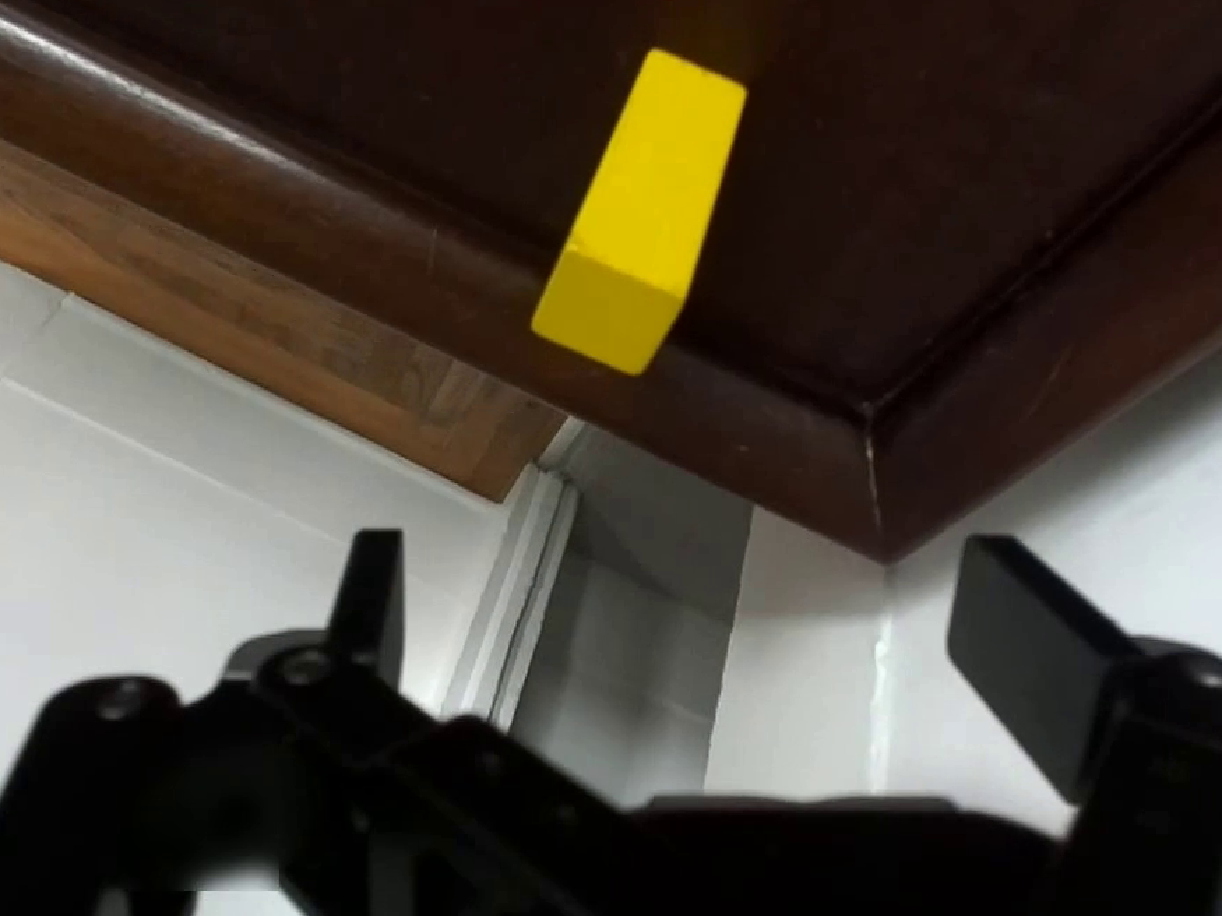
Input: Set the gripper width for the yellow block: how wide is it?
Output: roughly 0.026 metres
